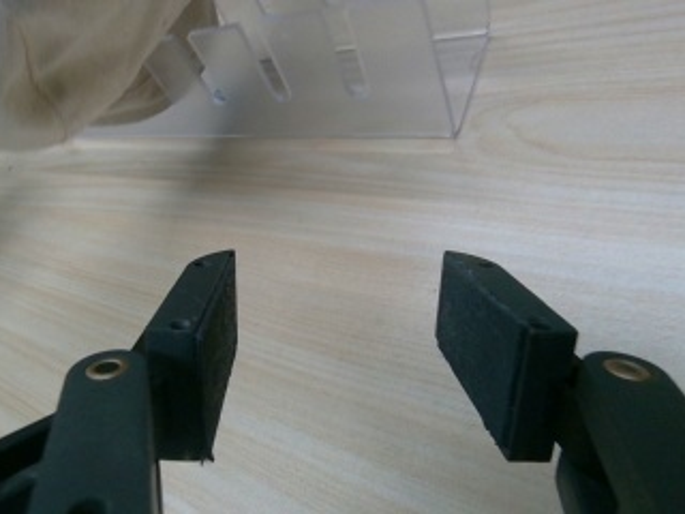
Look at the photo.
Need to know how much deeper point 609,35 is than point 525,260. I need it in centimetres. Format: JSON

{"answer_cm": 3.5}

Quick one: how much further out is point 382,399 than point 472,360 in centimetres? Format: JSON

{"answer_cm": 6.5}

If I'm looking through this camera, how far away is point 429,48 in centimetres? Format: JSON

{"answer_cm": 16.1}

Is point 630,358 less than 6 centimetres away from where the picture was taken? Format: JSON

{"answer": false}

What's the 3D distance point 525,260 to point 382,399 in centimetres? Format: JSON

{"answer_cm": 6.7}

